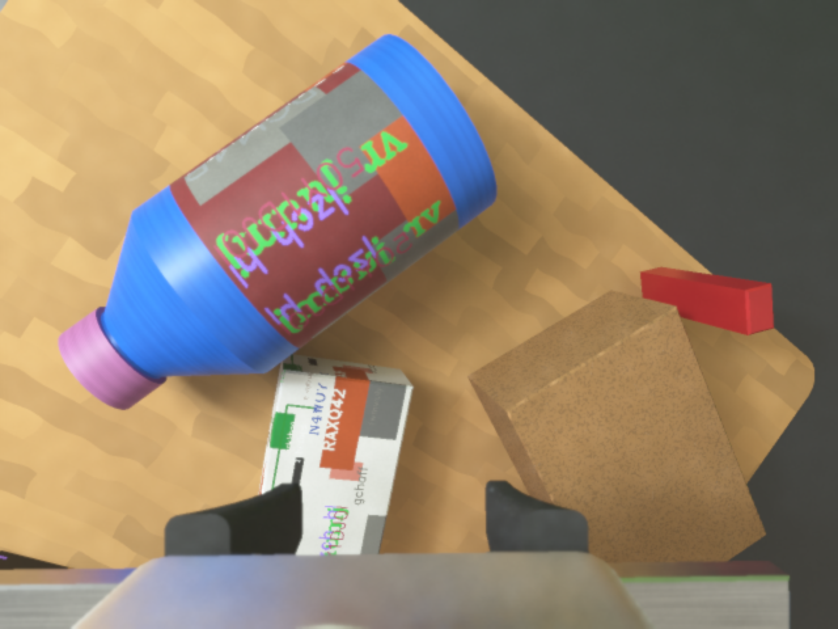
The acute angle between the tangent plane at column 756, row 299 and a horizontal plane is 1 degree.
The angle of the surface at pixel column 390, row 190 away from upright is 79 degrees.
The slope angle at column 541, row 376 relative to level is 90 degrees.
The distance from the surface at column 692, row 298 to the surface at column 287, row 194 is 0.156 metres.
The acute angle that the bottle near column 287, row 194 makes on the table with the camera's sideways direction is 35 degrees.
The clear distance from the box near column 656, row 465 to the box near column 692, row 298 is 0.011 metres.
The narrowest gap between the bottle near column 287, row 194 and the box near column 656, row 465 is 0.059 metres.
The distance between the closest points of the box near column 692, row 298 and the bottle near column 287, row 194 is 0.086 metres.
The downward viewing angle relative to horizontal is 73 degrees.
